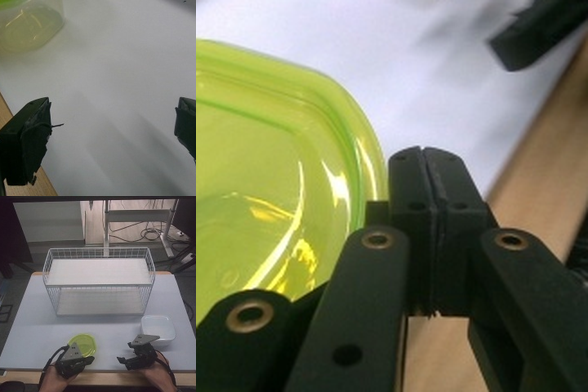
Prompt: How far into the scene is the point at (x=265, y=43), counting from the camera (centimetres)? Number only.
Response: 21

Prompt: What's the distance from my viewpoint to the point at (x=556, y=340) (centimetres)? Number only.
Response: 5

Prompt: How far does the point at (x=488, y=4) sit from the point at (x=556, y=340) (centimetres)? Number only.
Response: 25

